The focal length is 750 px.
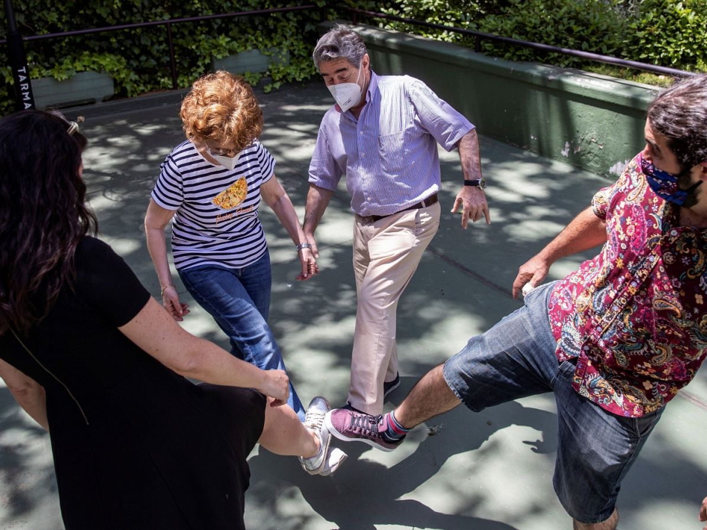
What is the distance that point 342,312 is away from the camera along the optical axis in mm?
4277

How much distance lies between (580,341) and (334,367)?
1.79m

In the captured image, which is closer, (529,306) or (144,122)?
(529,306)

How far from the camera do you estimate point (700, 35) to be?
6104 mm

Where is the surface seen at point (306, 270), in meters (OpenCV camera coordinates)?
(-0.21, 0.02, 3.27)

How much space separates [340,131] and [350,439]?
52.6 inches

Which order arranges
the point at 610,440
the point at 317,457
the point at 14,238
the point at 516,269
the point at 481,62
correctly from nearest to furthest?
the point at 14,238
the point at 610,440
the point at 317,457
the point at 516,269
the point at 481,62

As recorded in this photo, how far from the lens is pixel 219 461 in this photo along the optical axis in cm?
206

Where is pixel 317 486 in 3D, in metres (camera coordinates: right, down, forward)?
(-0.15, 0.90, 3.03)

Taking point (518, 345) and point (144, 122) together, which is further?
point (144, 122)

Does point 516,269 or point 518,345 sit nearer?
point 518,345

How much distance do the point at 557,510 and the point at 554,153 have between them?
4063 millimetres

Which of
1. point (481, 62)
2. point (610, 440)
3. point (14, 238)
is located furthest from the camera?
point (481, 62)

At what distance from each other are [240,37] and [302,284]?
18.0ft

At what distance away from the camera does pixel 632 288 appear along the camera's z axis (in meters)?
2.01

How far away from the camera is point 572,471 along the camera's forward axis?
7.40ft

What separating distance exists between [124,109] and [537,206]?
15.9 ft

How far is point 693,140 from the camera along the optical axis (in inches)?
68.4

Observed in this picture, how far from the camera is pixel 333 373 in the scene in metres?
3.76

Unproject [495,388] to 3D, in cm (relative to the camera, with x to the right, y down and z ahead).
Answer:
(48, 42, 253)

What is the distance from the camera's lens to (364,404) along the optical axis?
3146 millimetres

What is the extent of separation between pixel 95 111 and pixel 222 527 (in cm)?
688

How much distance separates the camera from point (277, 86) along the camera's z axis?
8.78 metres
